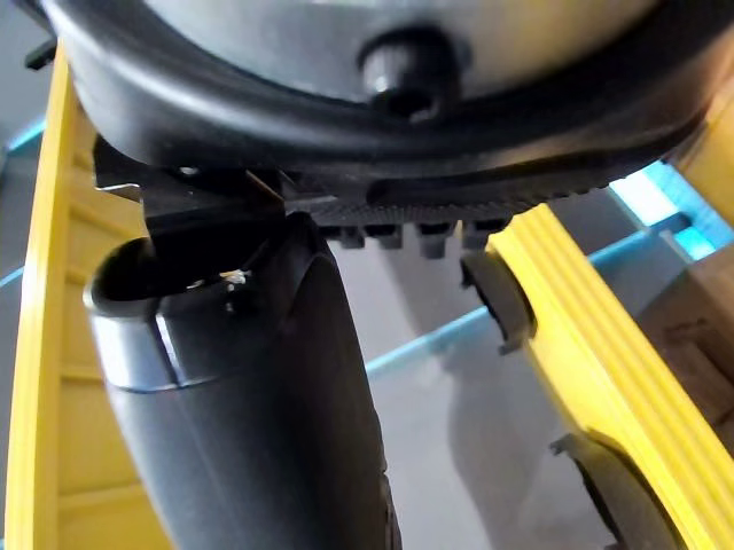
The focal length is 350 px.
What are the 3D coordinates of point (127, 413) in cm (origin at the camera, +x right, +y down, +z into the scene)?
(-4.2, 2.2, 5.9)

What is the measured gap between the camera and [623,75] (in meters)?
0.051

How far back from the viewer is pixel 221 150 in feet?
0.175

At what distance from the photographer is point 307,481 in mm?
64

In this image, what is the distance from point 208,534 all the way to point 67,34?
3.24 inches

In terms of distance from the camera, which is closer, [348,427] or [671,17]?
[671,17]

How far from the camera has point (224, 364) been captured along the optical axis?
5.5 cm

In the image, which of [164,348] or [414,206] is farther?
[414,206]

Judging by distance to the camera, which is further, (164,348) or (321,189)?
(321,189)

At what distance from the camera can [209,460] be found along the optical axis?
0.059 m

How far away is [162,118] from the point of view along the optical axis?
52 millimetres

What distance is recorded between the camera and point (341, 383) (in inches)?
2.95

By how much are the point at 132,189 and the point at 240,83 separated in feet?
0.118

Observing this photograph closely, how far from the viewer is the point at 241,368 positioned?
0.056m

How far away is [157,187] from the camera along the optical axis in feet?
0.210

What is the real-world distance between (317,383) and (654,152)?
2.93 inches

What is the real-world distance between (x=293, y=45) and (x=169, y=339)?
45 millimetres

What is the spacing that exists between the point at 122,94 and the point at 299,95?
0.089 feet

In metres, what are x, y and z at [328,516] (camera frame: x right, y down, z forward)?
(-0.009, 0.046, 0.068)

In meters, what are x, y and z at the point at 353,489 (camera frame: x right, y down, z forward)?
(-0.004, 0.044, 0.074)
